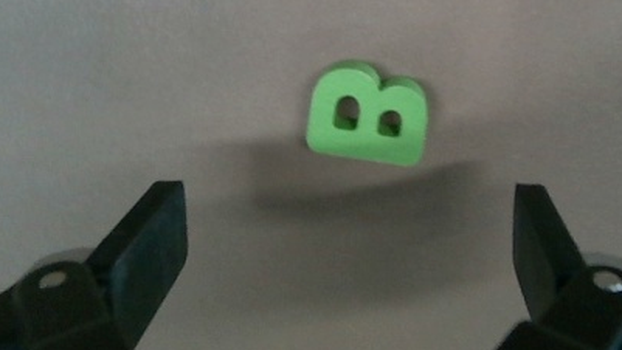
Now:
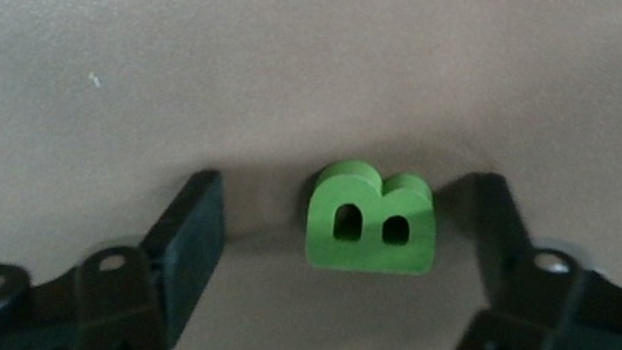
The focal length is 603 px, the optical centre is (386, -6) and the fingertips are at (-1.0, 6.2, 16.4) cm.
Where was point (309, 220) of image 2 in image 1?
[312, 108]
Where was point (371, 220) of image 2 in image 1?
[368, 112]
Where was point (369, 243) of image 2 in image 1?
[365, 134]
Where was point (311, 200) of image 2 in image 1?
[314, 89]
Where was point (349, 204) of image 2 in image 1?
[349, 96]
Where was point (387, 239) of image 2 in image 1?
[381, 131]
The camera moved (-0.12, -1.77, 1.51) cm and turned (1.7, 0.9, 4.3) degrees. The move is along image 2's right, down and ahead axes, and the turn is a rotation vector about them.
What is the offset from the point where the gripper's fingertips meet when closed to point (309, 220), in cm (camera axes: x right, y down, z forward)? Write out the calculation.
Match in image 1: (312, 108)
Lens distortion: small
Without the rotation = (312, 108) rotated by (-1.7, -0.9, -4.3) degrees = (311, 133)
Parallax in y = 133 − 220 = -87 px
Pixels from centre = 133 − (-6) = 139 px
Depth = (focal length × move down − pixels from centre × move ahead) / parallax = (603 × (-1.77) − 139 × 1.51) / (-87) = (-1067.31 − 209.89) / (-87) = -1277.2 / (-87) = 14.7 cm
Right of the camera = (x − centre x) × depth / focal length = (309 − 386) × 14.7 / 603 = -1.9 cm
Down from the camera = (y − centre y) × depth / focal length = (220 − (-6)) × 14.7 / 603 = 5.5 cm
Offset = (right, down, depth) − fingertips = (-1.9, 5.5, 14.7) − (-1.0, 6.2, 16.4) = (-0.9, -0.7, -1.7) cm
Between the fingers? yes
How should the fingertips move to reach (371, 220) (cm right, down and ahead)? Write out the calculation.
Match in image 1: (368, 112)
Lens distortion: small
Without the rotation = (368, 112) rotated by (-1.7, -0.9, -4.3) degrees = (368, 132)
Parallax in y = 132 − 220 = -88 px
Pixels from centre = 132 − (-6) = 138 px
Depth = (focal length × move down − pixels from centre × move ahead) / parallax = (603 × (-1.77) − 138 × 1.51) / (-88) = (-1067.31 − 208.38) / (-88) = -1275.69 / (-88) = 14.5 cm
Right of the camera = (x − centre x) × depth / focal length = (371 − 386) × 14.5 / 603 = -0.4 cm
Down from the camera = (y − centre y) × depth / focal length = (220 − (-6)) × 14.5 / 603 = 5.4 cm
Offset = (right, down, depth) − fingertips = (-0.4, 5.4, 14.5) − (-1.0, 6.2, 16.4) = (0.6, -0.8, -1.9) cm
Between the fingers? yes
